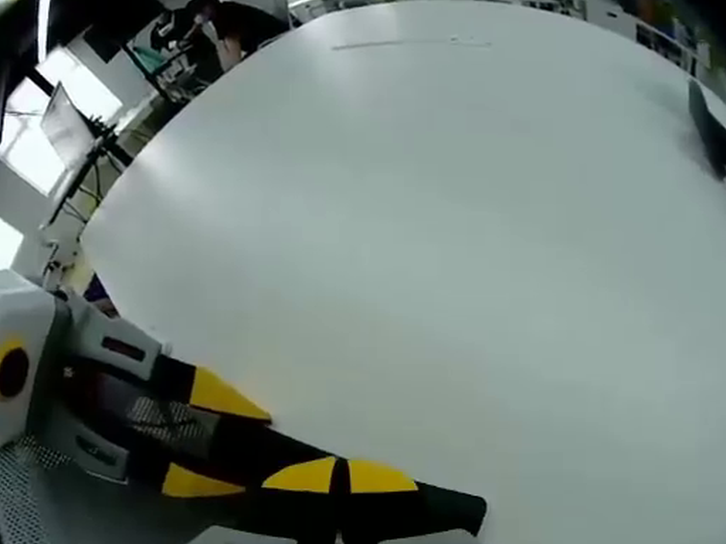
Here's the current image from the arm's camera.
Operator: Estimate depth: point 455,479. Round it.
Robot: 11 centimeters.
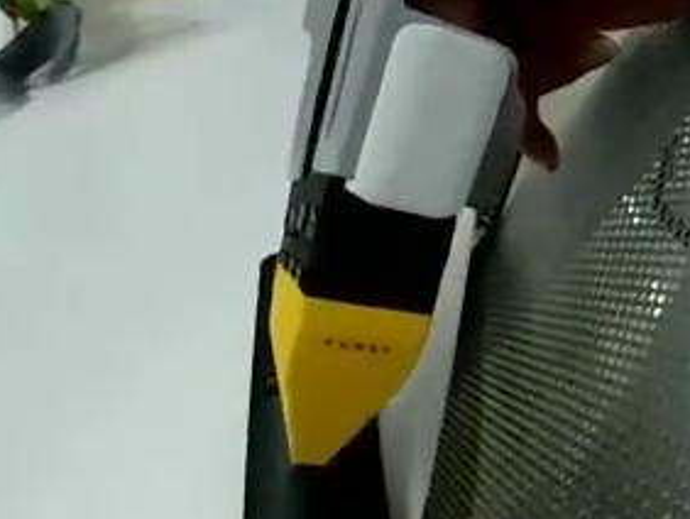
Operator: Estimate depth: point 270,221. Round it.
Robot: 25 centimeters.
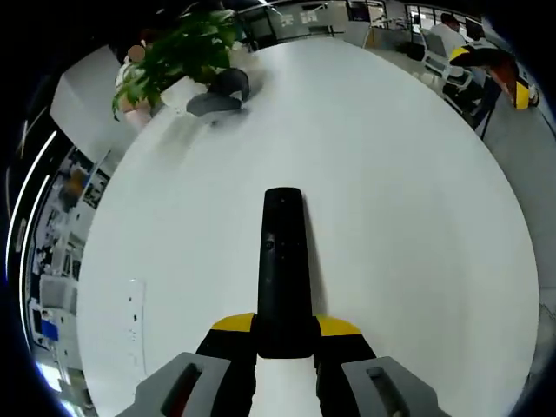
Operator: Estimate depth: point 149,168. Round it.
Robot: 35 centimeters.
